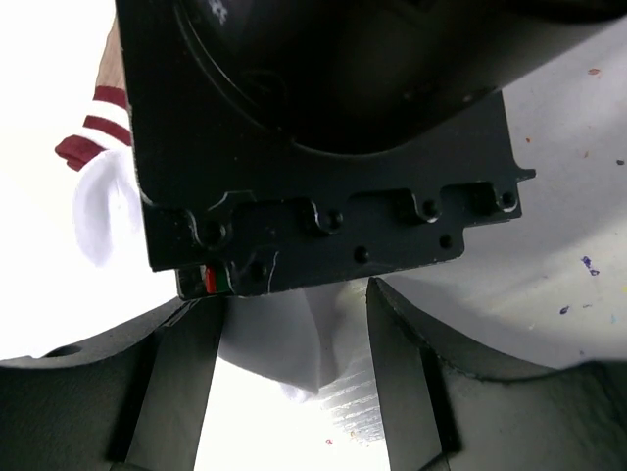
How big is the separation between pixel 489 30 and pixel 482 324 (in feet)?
0.39

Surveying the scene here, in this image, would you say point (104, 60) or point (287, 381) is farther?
point (104, 60)

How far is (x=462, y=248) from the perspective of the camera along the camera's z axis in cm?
8.1

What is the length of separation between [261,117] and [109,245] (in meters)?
0.22

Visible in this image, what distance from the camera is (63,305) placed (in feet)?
0.90

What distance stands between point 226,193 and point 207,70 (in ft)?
0.06

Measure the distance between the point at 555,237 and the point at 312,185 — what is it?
0.10 m

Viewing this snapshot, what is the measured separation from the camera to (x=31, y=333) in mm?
292

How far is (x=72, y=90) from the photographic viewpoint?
0.30 m

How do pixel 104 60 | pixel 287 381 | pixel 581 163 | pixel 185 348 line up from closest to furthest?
pixel 185 348, pixel 581 163, pixel 287 381, pixel 104 60

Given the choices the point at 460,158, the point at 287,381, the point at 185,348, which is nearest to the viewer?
the point at 460,158

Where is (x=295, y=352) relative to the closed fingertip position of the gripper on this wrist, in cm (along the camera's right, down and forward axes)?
(-0.1, 2.8, 0.2)

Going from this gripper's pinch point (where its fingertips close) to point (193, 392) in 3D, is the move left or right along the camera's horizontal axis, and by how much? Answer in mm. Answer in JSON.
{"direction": "left", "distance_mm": 28}

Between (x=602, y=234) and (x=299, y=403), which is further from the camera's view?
(x=299, y=403)

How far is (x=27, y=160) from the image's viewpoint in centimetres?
32.9

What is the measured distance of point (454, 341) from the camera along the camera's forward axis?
0.09 meters

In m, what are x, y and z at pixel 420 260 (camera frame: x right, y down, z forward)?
(0.022, 0.005, 0.077)

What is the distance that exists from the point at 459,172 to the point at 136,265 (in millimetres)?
211

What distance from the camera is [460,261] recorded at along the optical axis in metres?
0.14

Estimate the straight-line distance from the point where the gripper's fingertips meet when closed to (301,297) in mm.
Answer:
11

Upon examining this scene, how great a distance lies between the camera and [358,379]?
15.3cm

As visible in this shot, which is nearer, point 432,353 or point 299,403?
point 432,353

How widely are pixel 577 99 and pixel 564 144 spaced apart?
0.050ft

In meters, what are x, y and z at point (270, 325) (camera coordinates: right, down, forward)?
(-0.016, 0.033, 0.147)

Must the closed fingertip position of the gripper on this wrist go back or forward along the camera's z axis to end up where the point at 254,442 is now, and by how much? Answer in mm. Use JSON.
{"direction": "forward", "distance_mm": 26}

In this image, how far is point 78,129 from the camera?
0.951 ft

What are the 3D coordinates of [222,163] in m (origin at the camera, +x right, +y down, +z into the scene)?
(-0.014, -0.012, 0.060)
